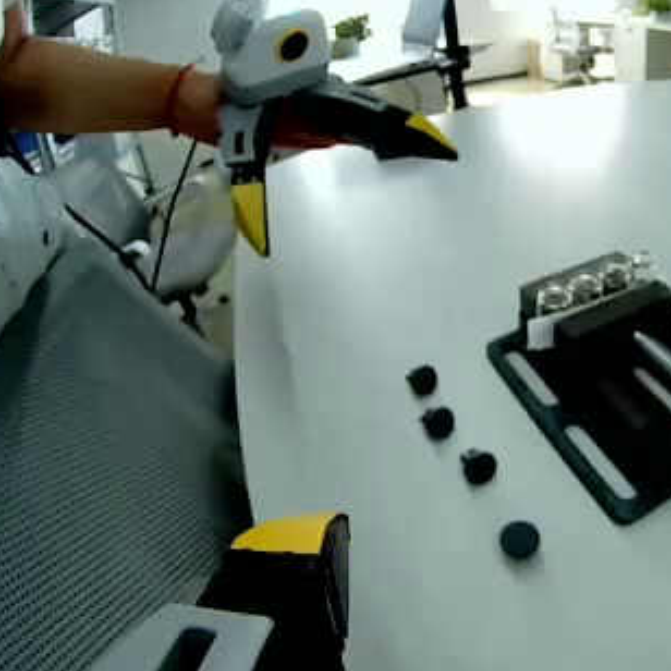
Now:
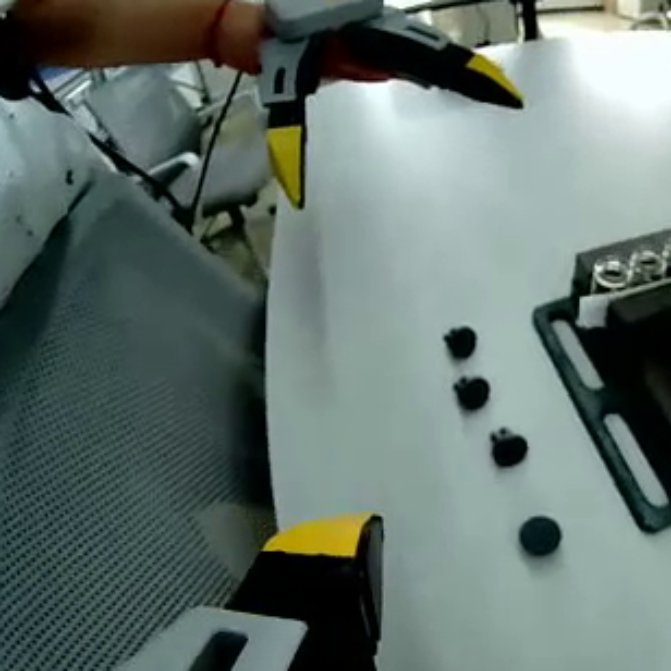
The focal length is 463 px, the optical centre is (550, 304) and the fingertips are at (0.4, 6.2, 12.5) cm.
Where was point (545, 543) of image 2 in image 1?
[525, 546]
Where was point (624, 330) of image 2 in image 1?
[571, 345]
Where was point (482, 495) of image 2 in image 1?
[459, 511]
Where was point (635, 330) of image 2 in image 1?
[581, 343]
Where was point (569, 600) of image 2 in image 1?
[552, 597]
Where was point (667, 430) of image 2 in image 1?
[624, 427]
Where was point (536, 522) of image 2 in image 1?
[514, 528]
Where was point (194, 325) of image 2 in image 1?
[166, 392]
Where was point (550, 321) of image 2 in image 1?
[503, 353]
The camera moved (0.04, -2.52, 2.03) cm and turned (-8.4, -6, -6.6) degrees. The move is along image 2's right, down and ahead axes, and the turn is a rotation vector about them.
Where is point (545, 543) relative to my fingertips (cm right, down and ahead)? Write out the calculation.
Match in image 1: (525, 546)
Lens distortion: significant, but it mostly cancels in the depth
Without the rotation = (525, 546) rotated by (8.4, 6, 6.6) degrees = (551, 463)
Parallax in y = 463 - 543 = -80 px
Pixels from centre = 463 - 304 = 159 px
Depth = (focal length * move down - pixels from centre * move ahead) / parallax = (463 * (-2.52) - 159 * 2.03) / (-80) = (-1166.76 - 322.77) / (-80) = -1489.53 / (-80) = 18.6 cm
Right of the camera ≈ -0.2 cm
Down from the camera ≈ 10.6 cm
Offset = (right, down, depth) - fingertips = (-0.2, 10.6, 18.6) - (0.4, 6.2, 12.5) = (-0.6, 4.4, 6.1) cm
Would the fingertips close on that exact spot? no
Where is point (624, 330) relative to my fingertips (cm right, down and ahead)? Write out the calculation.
Match in image 1: (571, 345)
Lens distortion: small
Without the rotation = (571, 345) rotated by (8.4, 6, 6.6) degrees = (619, 282)
Parallax in y = 282 - 330 = -48 px
Pixels from centre = 282 - 304 = -22 px
Depth = (focal length * move down - pixels from centre * move ahead) / parallax = (463 * (-2.52) - (-22) * 2.03) / (-48) = (-1166.76 - (-44.66)) / (-48) = -1122.1 / (-48) = 23.4 cm
Right of the camera = (x - centre x) * depth / focal length = (624 - 550) * 23.4 / 463 = 3.7 cm
Down from the camera = (y - centre y) * depth / focal length = (330 - 304) * 23.4 / 463 = 1.3 cm
Offset = (right, down, depth) - fingertips = (3.7, 1.3, 23.4) - (0.4, 6.2, 12.5) = (3.3, -4.9, 10.9) cm
Would the fingertips close on that exact spot? no
